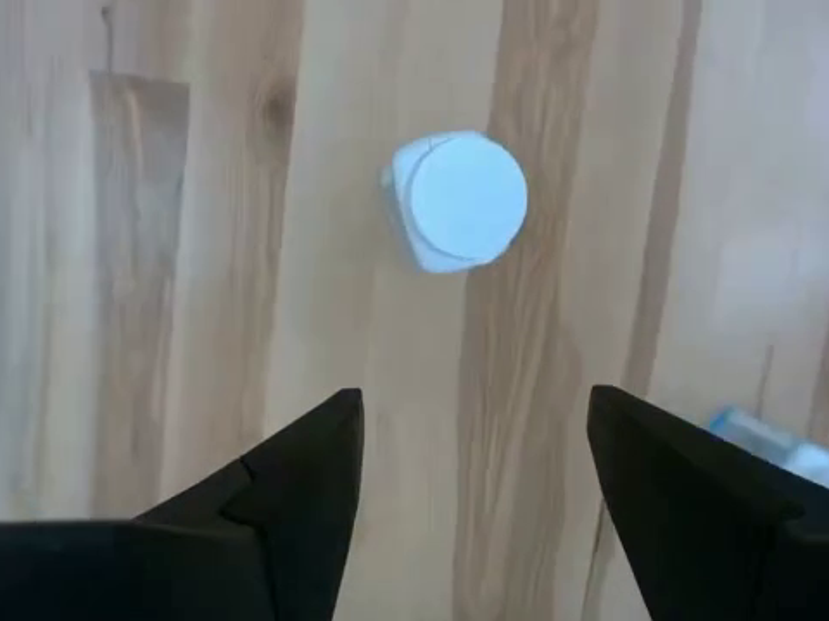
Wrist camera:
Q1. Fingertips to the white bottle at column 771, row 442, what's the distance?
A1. The white bottle at column 771, row 442 sits 0.226 m from the gripper's fingertips.

